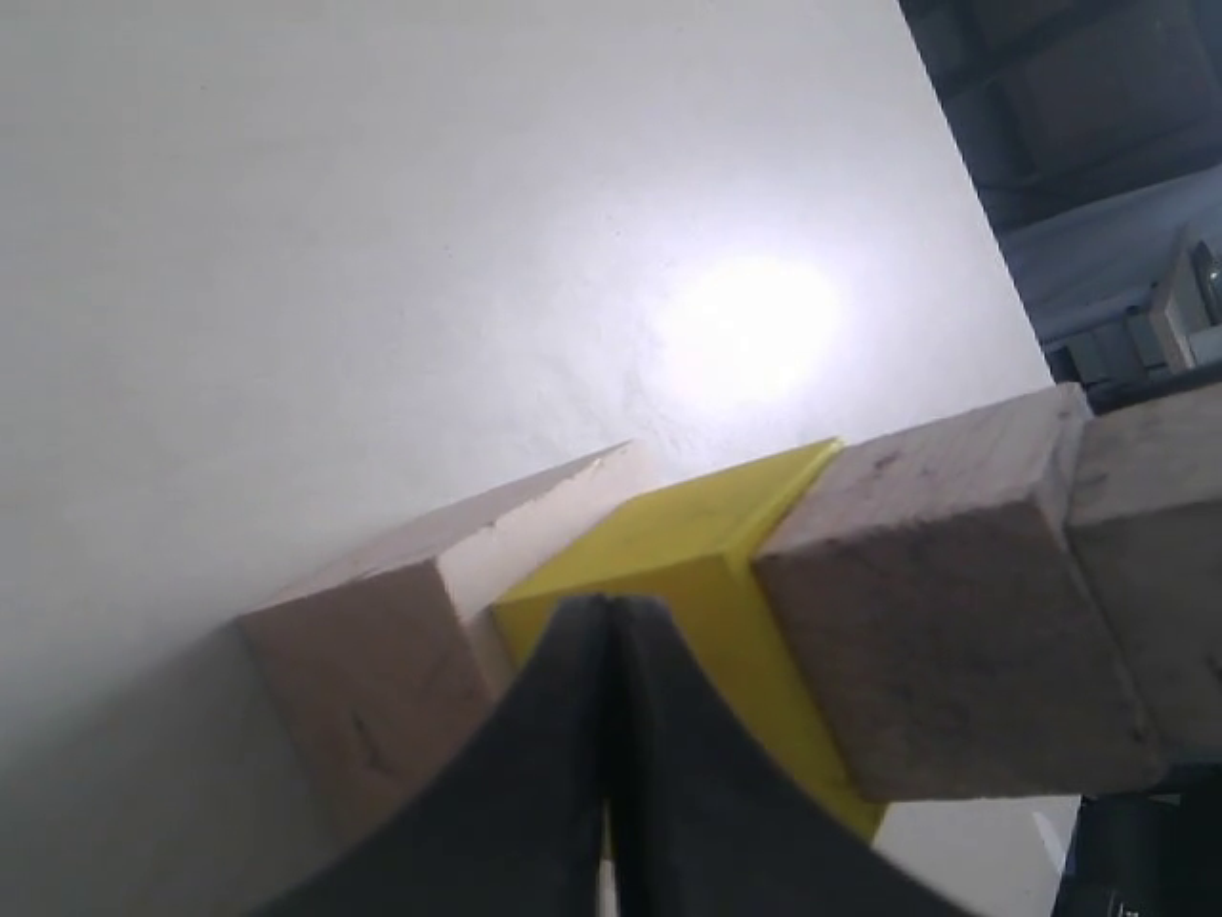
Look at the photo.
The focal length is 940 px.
Q1. the large pale wood cube at pixel 951,644, width
Use a full sentence.
A1. A grasp on the large pale wood cube at pixel 951,644 requires a jaw opening of about 49 millimeters.

Q2. Estimate the true distance between the yellow cube at pixel 680,543 and the large pale wood cube at pixel 951,644. Use a full sentence.
A2. The direct distance between the yellow cube at pixel 680,543 and the large pale wood cube at pixel 951,644 works out to 51 millimeters.

Q3. Camera-to-large pale wood cube at pixel 951,644 range? Use a full sentence.
A3. From the viewpoint of this photo, the large pale wood cube at pixel 951,644 is 149 millimeters away.

